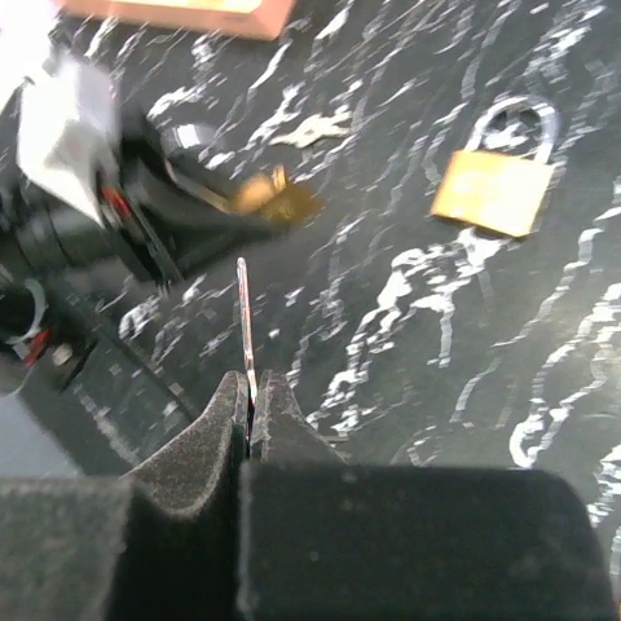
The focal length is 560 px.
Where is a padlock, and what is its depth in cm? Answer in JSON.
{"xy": [496, 184], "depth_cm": 38.8}
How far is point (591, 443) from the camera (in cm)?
34.7
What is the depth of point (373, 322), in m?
0.428
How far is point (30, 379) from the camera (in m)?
0.598
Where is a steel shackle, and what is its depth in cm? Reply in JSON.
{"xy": [533, 104], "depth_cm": 39.8}
